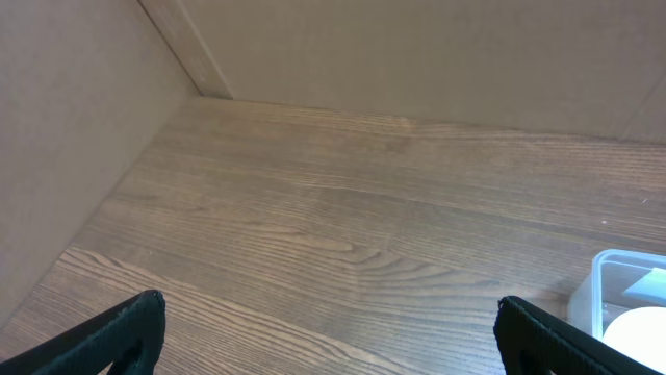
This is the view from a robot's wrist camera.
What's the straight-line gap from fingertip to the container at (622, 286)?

That's about 37.8 cm.

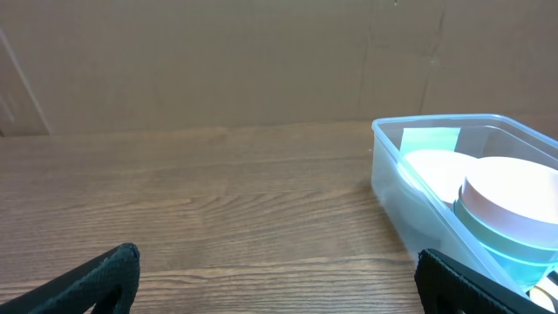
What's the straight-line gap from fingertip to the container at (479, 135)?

That's about 40.7 cm.

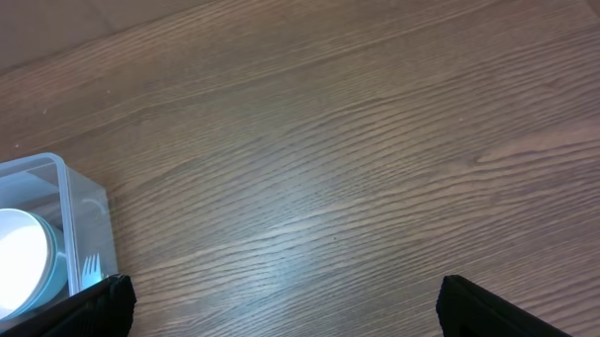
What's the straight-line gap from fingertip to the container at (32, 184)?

That's about 40.4 cm.

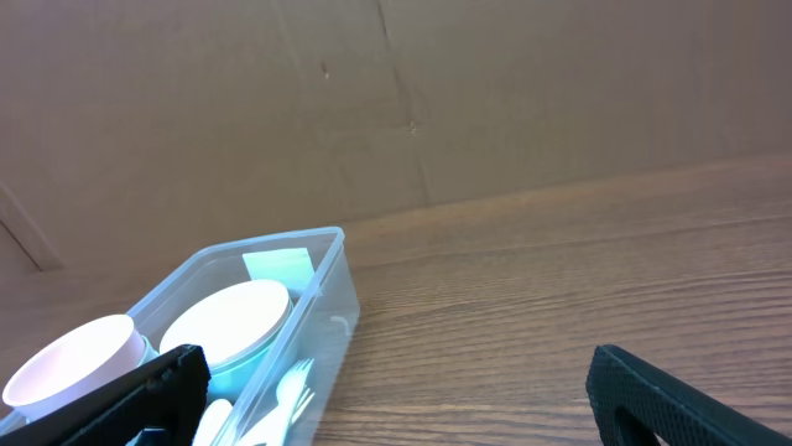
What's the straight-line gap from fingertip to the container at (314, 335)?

That's about 24.9 cm.

